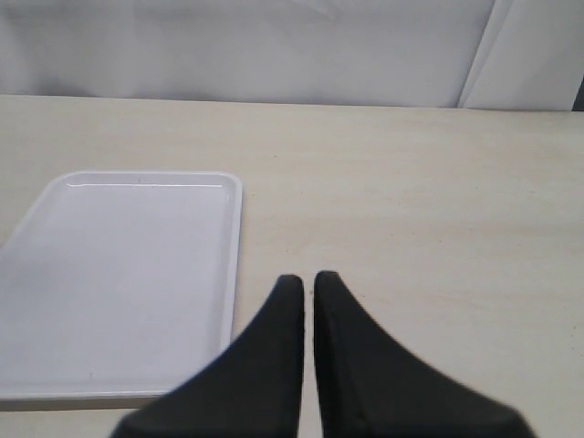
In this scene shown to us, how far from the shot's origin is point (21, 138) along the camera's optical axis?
58.9cm

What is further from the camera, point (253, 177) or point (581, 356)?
point (253, 177)

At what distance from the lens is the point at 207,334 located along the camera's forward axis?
1.107 ft

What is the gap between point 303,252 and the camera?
41.5 cm

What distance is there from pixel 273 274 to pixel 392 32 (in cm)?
40.4

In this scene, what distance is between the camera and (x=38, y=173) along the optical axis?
0.518m

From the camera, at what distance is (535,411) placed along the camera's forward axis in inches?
11.65

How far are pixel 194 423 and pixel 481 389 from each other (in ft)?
1.015

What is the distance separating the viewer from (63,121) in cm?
63.1

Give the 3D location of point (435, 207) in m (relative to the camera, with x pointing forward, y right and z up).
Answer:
(0.480, 0.154, -0.007)

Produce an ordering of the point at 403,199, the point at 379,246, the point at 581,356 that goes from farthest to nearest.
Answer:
the point at 403,199 > the point at 379,246 > the point at 581,356

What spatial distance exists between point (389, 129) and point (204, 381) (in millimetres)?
605

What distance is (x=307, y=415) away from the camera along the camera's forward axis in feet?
0.961

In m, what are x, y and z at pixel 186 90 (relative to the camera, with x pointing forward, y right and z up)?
(0.693, -0.160, 0.169)

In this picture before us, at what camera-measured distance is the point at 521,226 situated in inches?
18.00

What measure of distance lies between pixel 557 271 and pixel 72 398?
39.9cm

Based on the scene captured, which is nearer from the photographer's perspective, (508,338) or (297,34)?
(508,338)

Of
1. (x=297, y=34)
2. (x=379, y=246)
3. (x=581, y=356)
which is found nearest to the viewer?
(x=581, y=356)

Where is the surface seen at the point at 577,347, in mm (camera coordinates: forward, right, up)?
(339, 214, -109)

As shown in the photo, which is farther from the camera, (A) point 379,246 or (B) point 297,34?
(B) point 297,34

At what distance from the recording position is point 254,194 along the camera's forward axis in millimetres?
491

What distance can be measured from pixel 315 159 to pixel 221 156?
0.386 ft

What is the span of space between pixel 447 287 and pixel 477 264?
4.7cm
